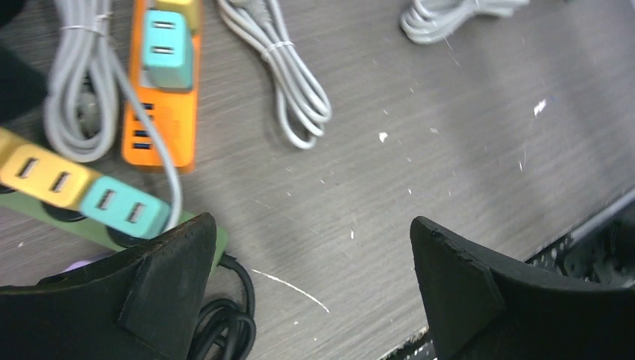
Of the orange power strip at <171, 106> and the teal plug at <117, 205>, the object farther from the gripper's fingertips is the orange power strip.
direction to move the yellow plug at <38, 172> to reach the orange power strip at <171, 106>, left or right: right
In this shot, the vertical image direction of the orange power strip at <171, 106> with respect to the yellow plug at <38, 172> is up.
